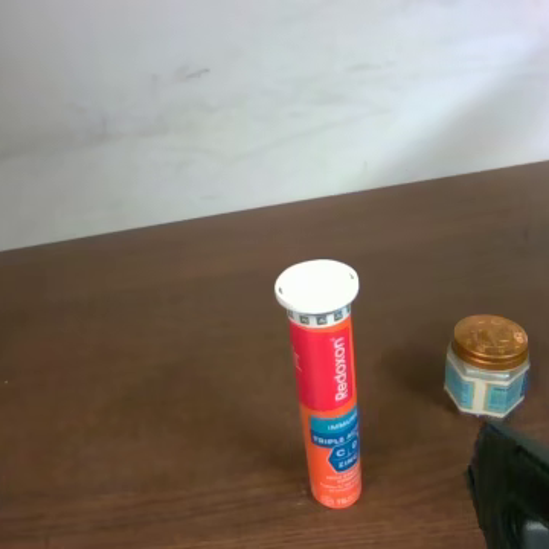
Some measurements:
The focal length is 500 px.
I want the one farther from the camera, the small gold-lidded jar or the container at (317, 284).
The small gold-lidded jar
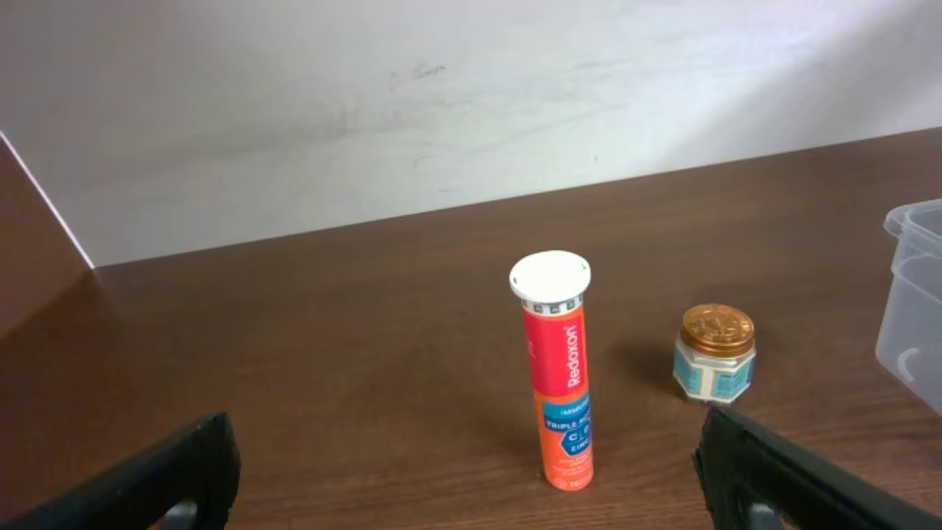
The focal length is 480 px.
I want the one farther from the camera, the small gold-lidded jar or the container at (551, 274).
The small gold-lidded jar
